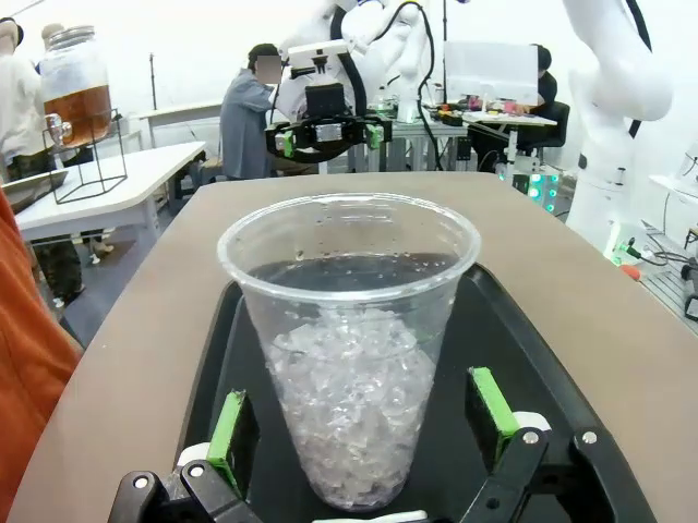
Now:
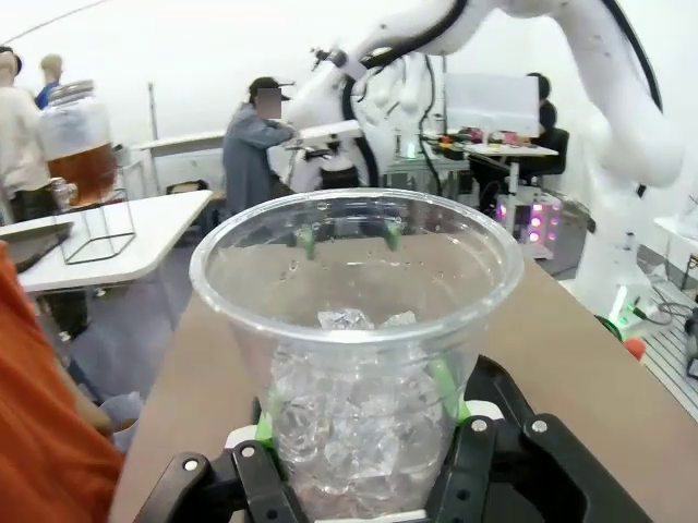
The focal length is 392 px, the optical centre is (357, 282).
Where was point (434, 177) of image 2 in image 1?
[432, 142]
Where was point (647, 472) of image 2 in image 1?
[649, 379]
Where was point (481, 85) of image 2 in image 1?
[480, 53]
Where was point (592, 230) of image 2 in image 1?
[583, 166]
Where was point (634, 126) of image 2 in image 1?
[620, 58]
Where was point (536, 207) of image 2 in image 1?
[534, 177]
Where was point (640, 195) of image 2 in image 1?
[633, 136]
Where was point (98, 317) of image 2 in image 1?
[92, 284]
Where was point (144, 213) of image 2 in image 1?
[137, 160]
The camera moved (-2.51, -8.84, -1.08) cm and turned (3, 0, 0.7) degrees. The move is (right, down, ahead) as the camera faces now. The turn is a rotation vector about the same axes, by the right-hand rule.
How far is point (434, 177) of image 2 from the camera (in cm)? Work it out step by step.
Same point in image 1: (432, 142)
Lens distortion: too large to triangulate
Depth ≈ 230.3 cm
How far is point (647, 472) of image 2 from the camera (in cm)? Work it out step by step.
Same point in image 1: (649, 379)
Lens distortion: too large to triangulate
Depth ≈ 27.5 cm
